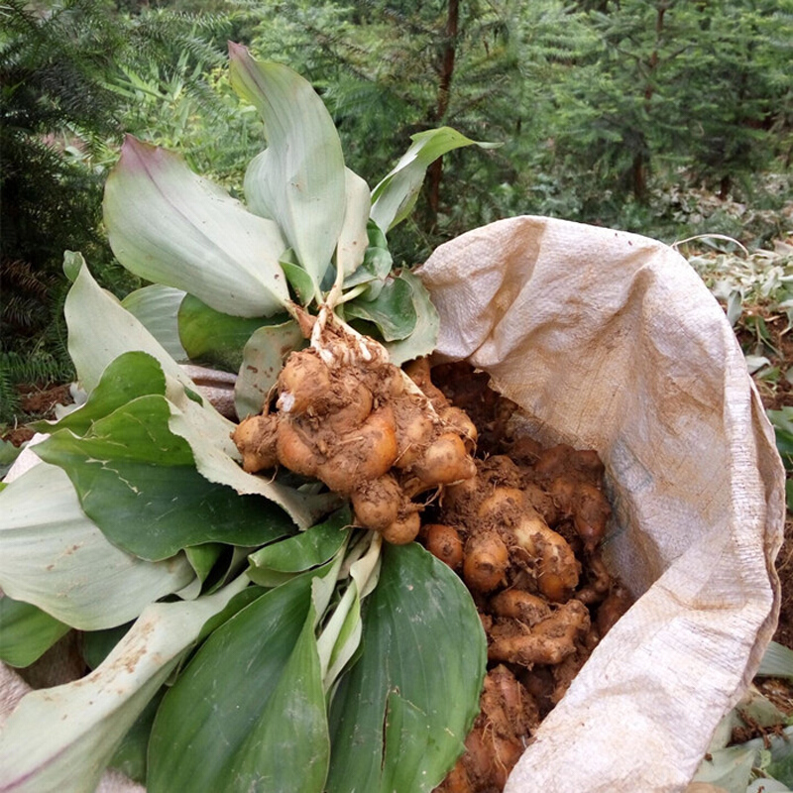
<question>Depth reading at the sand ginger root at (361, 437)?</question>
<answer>about 70.3 cm</answer>
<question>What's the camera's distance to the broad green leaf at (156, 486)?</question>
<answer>about 70.0 cm</answer>
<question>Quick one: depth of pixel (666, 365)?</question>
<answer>about 77.4 cm</answer>
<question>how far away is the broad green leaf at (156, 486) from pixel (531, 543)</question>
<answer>about 24.7 cm</answer>
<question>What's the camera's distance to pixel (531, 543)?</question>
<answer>about 77.2 cm</answer>
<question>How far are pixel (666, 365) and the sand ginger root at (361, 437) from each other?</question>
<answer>about 21.6 cm</answer>
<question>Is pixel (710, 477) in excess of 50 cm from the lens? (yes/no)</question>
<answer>yes</answer>
